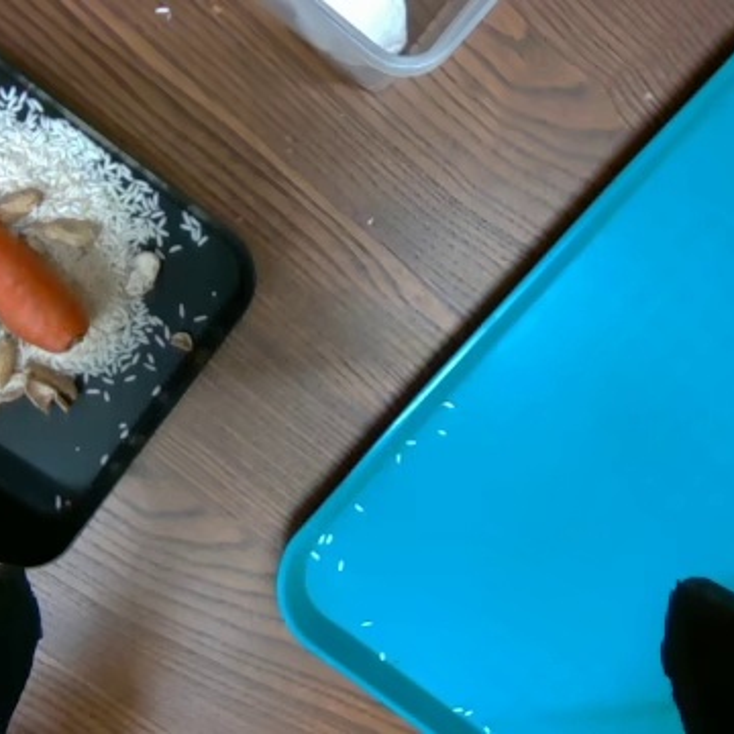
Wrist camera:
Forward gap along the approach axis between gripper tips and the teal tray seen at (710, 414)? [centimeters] 23.6 centimeters forward.
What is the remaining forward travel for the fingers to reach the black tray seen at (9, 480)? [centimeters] The black tray seen at (9, 480) is 19.9 centimeters ahead.
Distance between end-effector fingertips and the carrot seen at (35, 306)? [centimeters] Estimated at 23.5 centimeters.
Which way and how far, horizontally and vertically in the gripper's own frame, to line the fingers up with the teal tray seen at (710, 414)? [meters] The in-plane displacement from the gripper axis to the teal tray seen at (710, 414) amounts to 0.191 meters right and 0.105 meters down.
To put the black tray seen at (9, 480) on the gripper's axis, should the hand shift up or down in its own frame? For pointing at the black tray seen at (9, 480), the required vertical shift in the tool frame is down.
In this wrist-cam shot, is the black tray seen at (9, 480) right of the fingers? nope
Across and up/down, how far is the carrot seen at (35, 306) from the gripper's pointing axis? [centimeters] The in-plane displacement from the gripper axis to the carrot seen at (35, 306) amounts to 13.4 centimeters left and 2.7 centimeters down.
